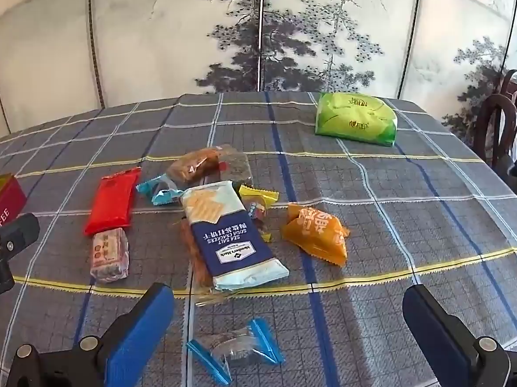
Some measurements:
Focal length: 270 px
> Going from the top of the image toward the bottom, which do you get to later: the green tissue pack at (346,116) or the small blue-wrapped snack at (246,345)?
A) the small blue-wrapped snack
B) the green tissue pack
A
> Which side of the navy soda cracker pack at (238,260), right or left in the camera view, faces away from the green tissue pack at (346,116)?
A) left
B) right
A
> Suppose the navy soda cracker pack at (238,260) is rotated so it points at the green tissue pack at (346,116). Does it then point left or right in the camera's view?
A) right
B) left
A
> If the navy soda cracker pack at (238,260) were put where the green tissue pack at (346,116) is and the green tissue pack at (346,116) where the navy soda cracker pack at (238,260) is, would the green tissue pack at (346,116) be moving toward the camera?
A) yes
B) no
A
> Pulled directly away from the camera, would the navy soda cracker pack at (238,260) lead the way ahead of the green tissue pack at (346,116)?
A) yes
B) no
B
